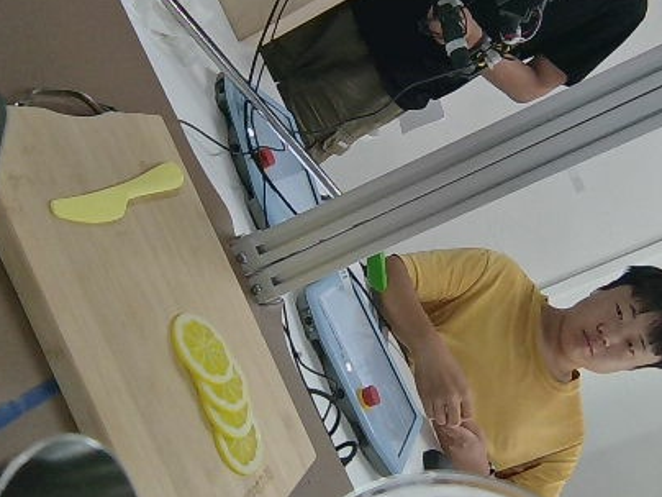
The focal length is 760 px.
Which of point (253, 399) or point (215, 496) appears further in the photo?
point (253, 399)

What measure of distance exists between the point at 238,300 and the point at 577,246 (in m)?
2.049

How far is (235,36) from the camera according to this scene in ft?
4.309

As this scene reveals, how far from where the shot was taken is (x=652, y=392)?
2.521 meters

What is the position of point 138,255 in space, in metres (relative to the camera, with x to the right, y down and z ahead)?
(-0.136, 0.004, 0.545)

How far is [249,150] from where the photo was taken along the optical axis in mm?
1066

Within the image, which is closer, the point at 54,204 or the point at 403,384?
the point at 54,204

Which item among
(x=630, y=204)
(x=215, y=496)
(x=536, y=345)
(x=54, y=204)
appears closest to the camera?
(x=54, y=204)

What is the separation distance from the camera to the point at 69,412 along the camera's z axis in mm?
448

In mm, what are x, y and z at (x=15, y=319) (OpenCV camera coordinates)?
(-178, 40, 441)

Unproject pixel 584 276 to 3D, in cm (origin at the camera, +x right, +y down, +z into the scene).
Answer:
(84.6, 9.3, 249.3)

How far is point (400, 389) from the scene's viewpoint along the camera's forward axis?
1.235 metres

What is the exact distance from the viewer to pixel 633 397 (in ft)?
8.335

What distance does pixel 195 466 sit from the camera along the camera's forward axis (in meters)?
0.505

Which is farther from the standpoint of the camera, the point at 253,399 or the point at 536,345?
the point at 536,345

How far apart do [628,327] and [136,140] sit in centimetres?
114.5

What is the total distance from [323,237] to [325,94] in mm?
1028

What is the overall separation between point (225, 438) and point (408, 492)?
1.431 ft

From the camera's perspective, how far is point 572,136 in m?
0.615

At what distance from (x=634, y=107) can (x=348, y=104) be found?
1109 millimetres

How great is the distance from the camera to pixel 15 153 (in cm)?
46.9

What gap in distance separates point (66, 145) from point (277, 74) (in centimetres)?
118.7

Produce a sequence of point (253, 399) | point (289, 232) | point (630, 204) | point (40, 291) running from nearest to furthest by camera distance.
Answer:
point (40, 291), point (253, 399), point (289, 232), point (630, 204)
